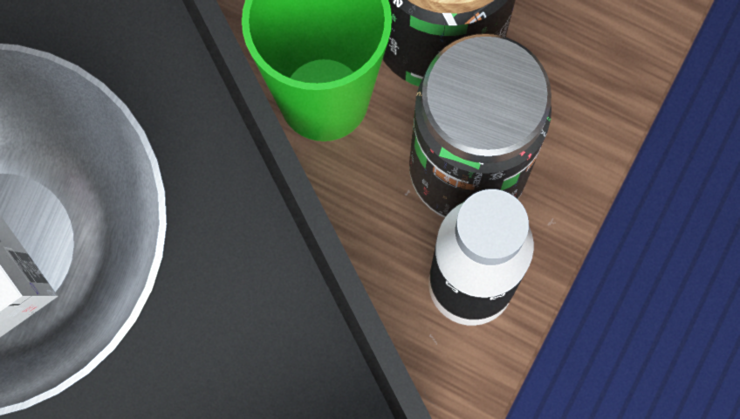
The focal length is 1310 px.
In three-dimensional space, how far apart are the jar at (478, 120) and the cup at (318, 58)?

5.9 inches

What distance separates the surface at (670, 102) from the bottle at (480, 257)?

37.4 inches

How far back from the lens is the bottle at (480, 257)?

21.7 inches

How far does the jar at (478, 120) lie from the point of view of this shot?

22.4 inches

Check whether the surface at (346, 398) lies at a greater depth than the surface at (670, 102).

nope

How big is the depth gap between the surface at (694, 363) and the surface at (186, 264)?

27.7 inches

